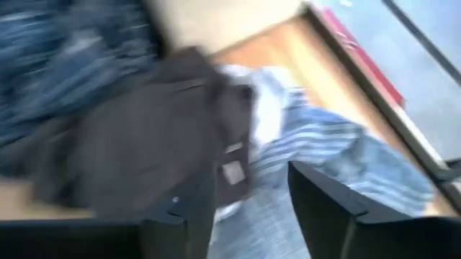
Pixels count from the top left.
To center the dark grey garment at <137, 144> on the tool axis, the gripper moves 5.6 inches left and 2.9 inches down.
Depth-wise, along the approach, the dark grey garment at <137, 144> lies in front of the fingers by 7.7 inches.
